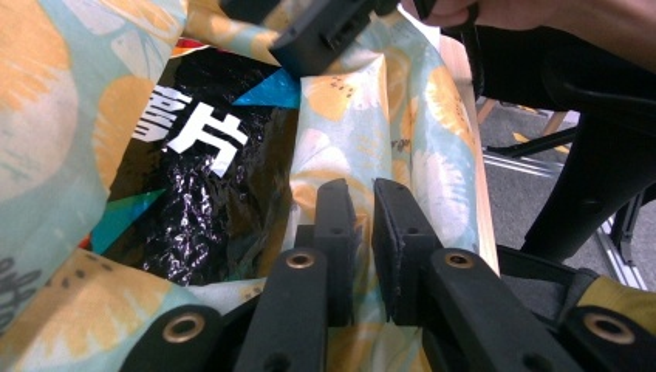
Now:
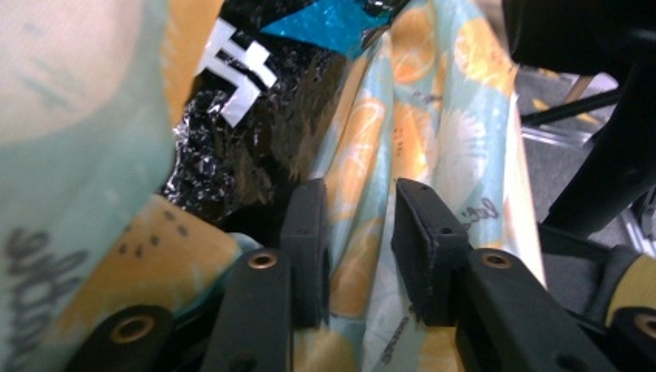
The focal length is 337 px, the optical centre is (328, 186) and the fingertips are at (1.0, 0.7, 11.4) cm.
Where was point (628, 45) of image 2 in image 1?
[568, 97]
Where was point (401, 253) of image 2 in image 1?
[378, 258]
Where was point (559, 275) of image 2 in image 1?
[528, 296]
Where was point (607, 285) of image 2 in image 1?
[568, 305]
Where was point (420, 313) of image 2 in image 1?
[390, 313]
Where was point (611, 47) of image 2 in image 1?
[555, 97]
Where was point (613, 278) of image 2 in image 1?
[574, 298]
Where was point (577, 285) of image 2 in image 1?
[545, 305]
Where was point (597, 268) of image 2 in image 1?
[563, 290]
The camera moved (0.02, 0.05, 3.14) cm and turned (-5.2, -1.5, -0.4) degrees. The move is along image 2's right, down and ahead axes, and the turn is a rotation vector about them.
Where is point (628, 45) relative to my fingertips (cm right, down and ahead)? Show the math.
Match in image 1: (568, 97)
Lens distortion: small
With the camera's turn undone = (568, 97) rotated by (5.2, 1.5, 0.4) degrees = (590, 63)
Disparity in x = 590 − 628 = -38 px
Pixels from centre = 590 − 328 = 262 px
Depth = (focal length × move right − pixels from centre × move ahead) ÷ disparity = (337 × 0.02 − 262 × 3.14) ÷ (-38) = (6.74 − 822.68) ÷ (-38) = -815.94 ÷ (-38) = 21.5 cm
Right of the camera ≈ 19.4 cm
Down from the camera ≈ -9.0 cm
Offset = (right, down, depth) − fingertips = (19.4, -9.0, 21.5) − (1.0, 0.7, 11.4) = (18.4, -9.7, 10.1) cm
Between the fingers? no
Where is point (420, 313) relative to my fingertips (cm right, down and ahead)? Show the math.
Match in image 1: (390, 313)
Lens distortion: small
With the camera's turn undone = (390, 313) rotated by (5.2, 1.5, 0.4) degrees = (396, 280)
Disparity in y = 280 − 313 = -33 px
Pixels from centre = 280 − 186 = 94 px
Depth = (focal length × move down − pixels from centre × move ahead) ÷ disparity = (337 × 0.05 − 94 × 3.14) ÷ (-33) = (16.85 − 295.16) ÷ (-33) = -278.31 ÷ (-33) = 8.4 cm
Right of the camera = (x − centre x) × depth ÷ focal length = (420 − 328) × 8.4 ÷ 337 = 2.3 cm
Down from the camera = (y − centre y) × depth ÷ focal length = (313 − 186) × 8.4 ÷ 337 = 3.2 cm
Offset = (right, down, depth) − fingertips = (2.3, 3.2, 8.4) − (1.0, 0.7, 11.4) = (1.3, 2.5, -3.0) cm
Between the fingers? maybe
